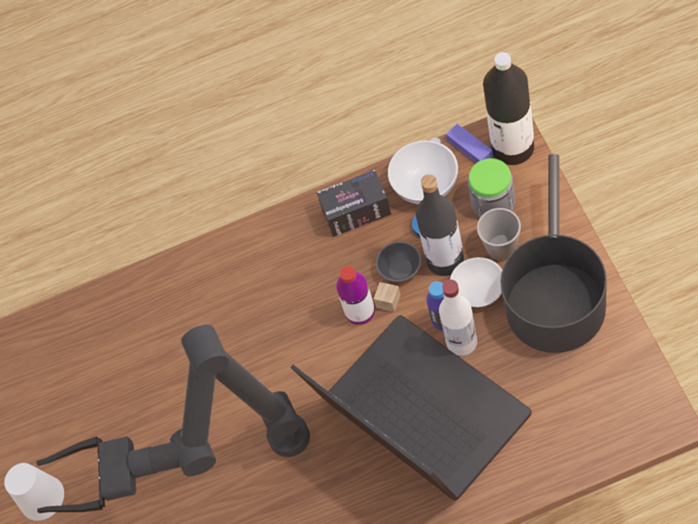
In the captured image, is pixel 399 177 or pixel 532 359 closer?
pixel 532 359

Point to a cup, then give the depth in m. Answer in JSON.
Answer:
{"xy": [499, 232], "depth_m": 3.258}

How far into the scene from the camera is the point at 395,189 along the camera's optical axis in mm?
3288

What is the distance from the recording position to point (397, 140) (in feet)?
13.58

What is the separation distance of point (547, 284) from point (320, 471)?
0.58 meters

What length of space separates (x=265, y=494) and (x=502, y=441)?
457mm

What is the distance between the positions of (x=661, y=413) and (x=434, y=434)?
16.73 inches

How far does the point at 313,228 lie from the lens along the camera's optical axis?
10.970 feet

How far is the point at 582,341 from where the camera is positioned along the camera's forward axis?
10.195 ft

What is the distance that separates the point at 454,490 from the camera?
3011 mm

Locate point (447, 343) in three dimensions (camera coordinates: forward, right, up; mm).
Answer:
(3143, 190, -158)

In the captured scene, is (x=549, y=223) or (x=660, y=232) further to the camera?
(x=660, y=232)

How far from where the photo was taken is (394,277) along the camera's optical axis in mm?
3255

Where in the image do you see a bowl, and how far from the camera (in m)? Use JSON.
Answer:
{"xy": [419, 165], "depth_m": 3.365}

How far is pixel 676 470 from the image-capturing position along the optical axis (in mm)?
3608

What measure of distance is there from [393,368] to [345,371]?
9.7 cm

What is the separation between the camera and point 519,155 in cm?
331.5

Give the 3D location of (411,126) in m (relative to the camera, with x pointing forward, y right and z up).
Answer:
(4.154, 0.159, 0.344)

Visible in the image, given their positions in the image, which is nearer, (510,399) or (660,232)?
(510,399)
